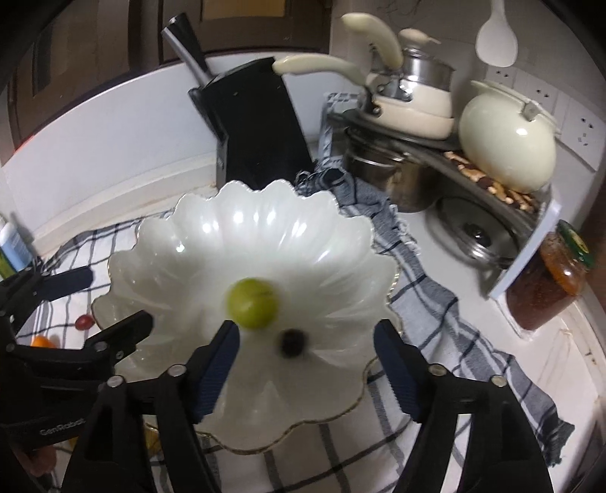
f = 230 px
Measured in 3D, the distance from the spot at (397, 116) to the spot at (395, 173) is 0.089m.
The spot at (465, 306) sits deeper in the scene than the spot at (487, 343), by 0.058m.
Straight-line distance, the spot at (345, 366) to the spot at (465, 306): 0.197m.
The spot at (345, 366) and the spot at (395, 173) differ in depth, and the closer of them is the spot at (345, 366).
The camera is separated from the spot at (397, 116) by 0.276m.
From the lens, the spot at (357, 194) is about 0.348m away.
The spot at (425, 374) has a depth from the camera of 0.070m.
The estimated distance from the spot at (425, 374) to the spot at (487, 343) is 0.210m.
